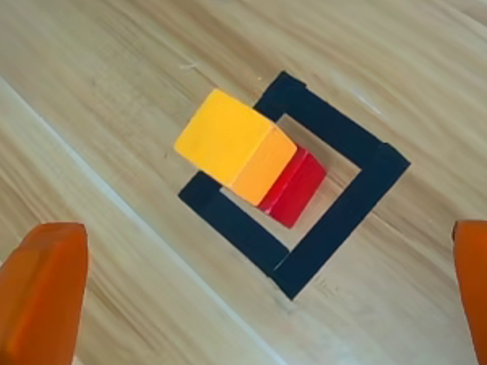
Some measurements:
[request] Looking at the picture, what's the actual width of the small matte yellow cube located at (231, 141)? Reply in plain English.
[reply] Probably around 0.038 m.
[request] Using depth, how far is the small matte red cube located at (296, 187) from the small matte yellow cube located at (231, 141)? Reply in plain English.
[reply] 0.055 m or so.
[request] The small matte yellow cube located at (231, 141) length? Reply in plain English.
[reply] Around 0.053 m long.
